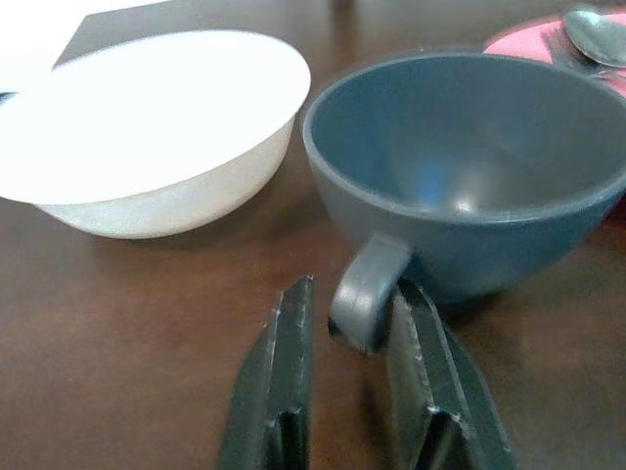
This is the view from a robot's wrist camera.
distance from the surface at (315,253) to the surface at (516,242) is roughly 100 mm
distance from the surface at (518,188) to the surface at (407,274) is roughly 82 mm
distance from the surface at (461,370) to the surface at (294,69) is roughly 184 mm
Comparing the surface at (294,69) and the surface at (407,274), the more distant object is the surface at (294,69).
